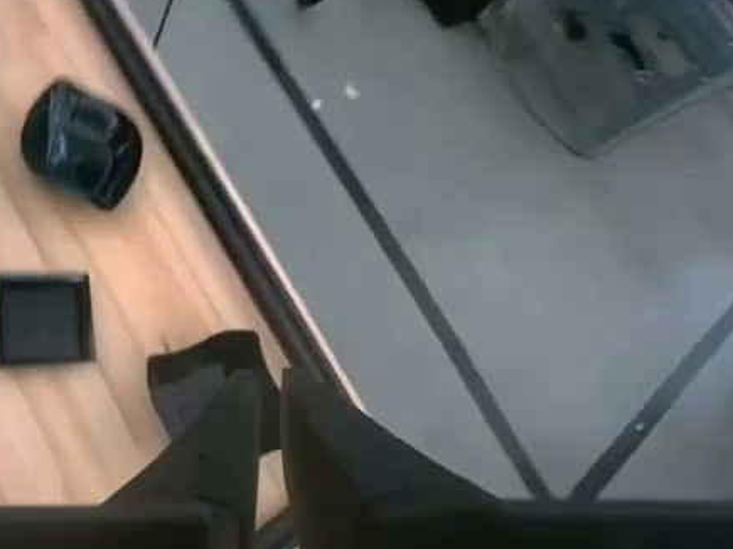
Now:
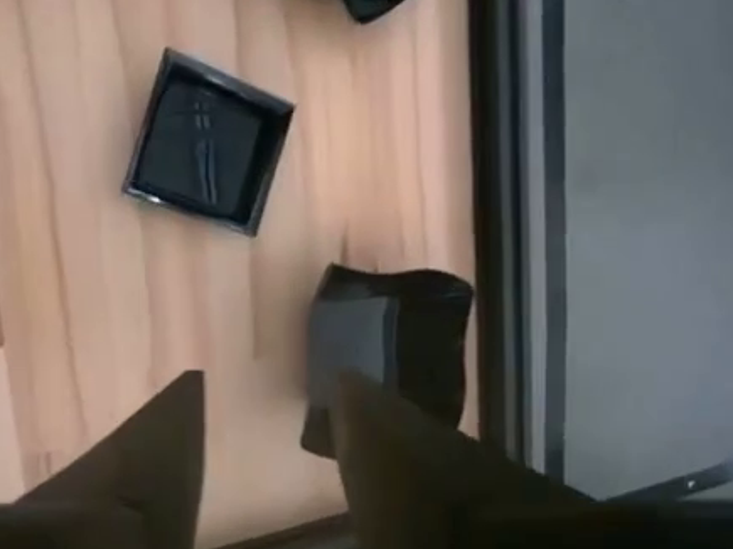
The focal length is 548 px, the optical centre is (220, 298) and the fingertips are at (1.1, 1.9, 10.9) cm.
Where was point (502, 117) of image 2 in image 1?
[230, 226]
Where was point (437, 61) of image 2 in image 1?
[176, 211]
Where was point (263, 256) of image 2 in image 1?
[111, 374]
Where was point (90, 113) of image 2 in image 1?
out of view
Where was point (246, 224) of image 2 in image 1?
[89, 358]
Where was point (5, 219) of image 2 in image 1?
out of view
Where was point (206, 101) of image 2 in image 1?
[31, 293]
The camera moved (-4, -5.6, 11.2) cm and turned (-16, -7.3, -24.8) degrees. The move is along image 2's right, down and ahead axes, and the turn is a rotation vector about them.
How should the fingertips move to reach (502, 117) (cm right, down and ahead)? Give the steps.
Same point in image 1: (230, 226)
Lens distortion: small
Corrected for the turn = (230, 226) rotated by (16, 7.3, 24.8) degrees = (369, 91)
Shift in x = 369 - 502 = -133 px
Pixels from centre = 369 - 220 = 149 px
Depth = (focal length · move right - pixels from centre · move ahead) / shift = (548 · (-4) - 149 · 11.2) / (-133) = (-2192 - 1668.8) / (-133) = -3860.8 / (-133) = 29.0 cm
Right of the camera ≈ 15.1 cm
Down from the camera ≈ -9.7 cm
From the fingertips = (right, down, depth) - fingertips = (15.1, -9.7, 29.0) - (1.1, 1.9, 10.9) = (14.0, -11.6, 18.1) cm
Between the fingers? no
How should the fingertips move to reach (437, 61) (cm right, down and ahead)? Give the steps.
Same point in image 1: (176, 211)
Lens distortion: small
Corrected for the turn = (176, 211) rotated by (16, 7.3, 24.8) degrees = (323, 50)
Shift in x = 323 - 437 = -114 px
Pixels from centre = 323 - 220 = 103 px
Depth = (focal length · move right - pixels from centre · move ahead) / shift = (548 · (-4) - 103 · 11.2) / (-114) = (-2192 - 1153.6) / (-114) = -3345.6 / (-114) = 29.3 cm
Right of the camera ≈ 11.7 cm
Down from the camera ≈ -12.8 cm
From the fingertips = (right, down, depth) - fingertips = (11.7, -12.8, 29.3) - (1.1, 1.9, 10.9) = (10.6, -14.7, 18.4) cm
Between the fingers? no
